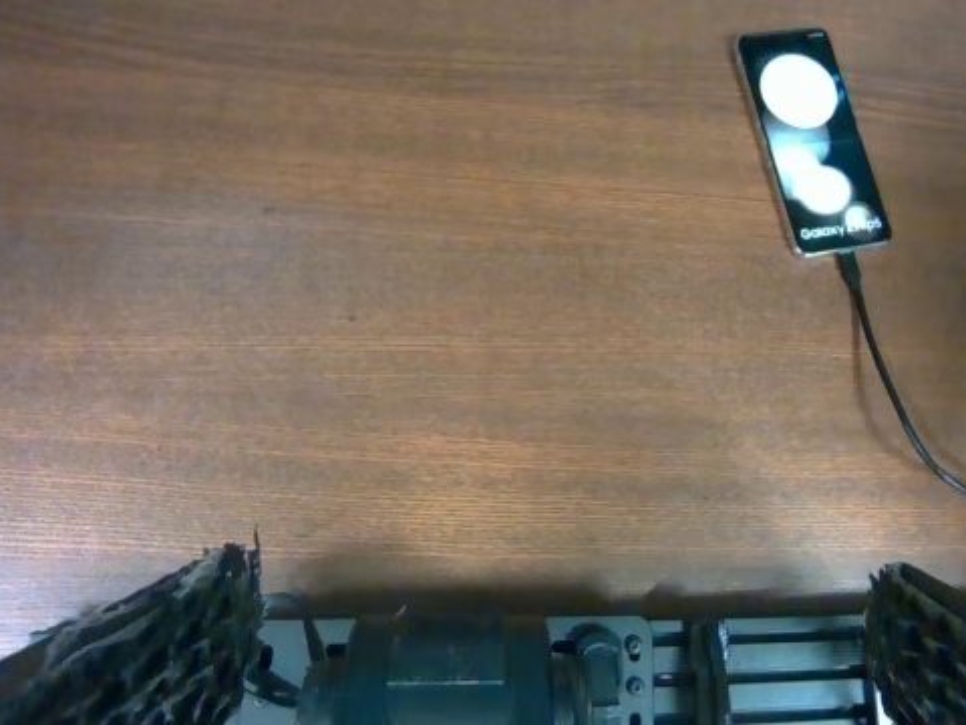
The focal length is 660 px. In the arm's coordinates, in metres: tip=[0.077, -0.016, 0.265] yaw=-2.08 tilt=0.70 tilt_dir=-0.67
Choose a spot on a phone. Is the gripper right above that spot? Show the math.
Phone: at (832, 214)
Where the gripper would land: (506, 537)
Error right in the picture ≈ 0.208 m
Error up in the picture ≈ 0.209 m
Picture right, in the arm's axes = (cos(yaw), sin(yaw)) = (cos(-2.08), sin(-2.08)) = (-0.487, -0.873)
Picture up, in the arm's axes = (-sin(yaw), cos(yaw)) = (0.873, -0.487)
Move = error right * picture right + error up * picture up = 0.208 * (-0.487, -0.873) + 0.209 * (0.873, -0.487) = (0.081, -0.283) m
Target = tip + move = (0.077, -0.016) + (0.081, -0.283) = (0.158, -0.299) m
Length of the move = sqrt(0.081^2 + (-0.283)^2) = 0.294 m
Lined up (within 0.02 m)? 0.294 >= 0.02, so no
